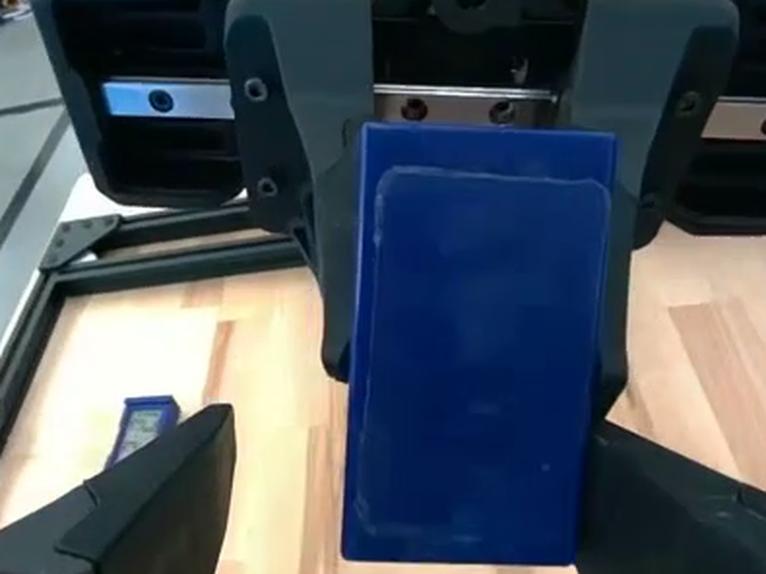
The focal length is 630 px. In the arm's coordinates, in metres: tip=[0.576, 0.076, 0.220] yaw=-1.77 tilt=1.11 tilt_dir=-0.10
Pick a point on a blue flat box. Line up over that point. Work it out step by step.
Blue flat box: pixel (479, 342)
Going straight down, the gripper lands at: (391, 427)
Offset right in the picture ≈ 0.016 m
Offset up in the picture ≈ -0.008 m, ignoring height (the point only appears above the landing spot because of the viewpoint)
Picture right, in the arm's axes = (cos(yaw), sin(yaw)) = (cos(-1.77), sin(-1.77)) = (-0.198, -0.980)
Picture up, in the arm's axes = (-sin(yaw), cos(yaw)) = (0.980, -0.198)
Move = offset right · picture right + offset up · picture up = 0.016 · (-0.198, -0.980) + (-0.008) · (0.980, -0.198) = (-0.011, -0.014) m
New position = tip + move = (0.576, 0.076) + (-0.011, -0.014) = (0.565, 0.062) m
Distance to move = √((-0.011)² + (-0.014)²) = 0.018 m
Lined up before the move (within 0.02 m)? 0.018 < 0.02, so yes
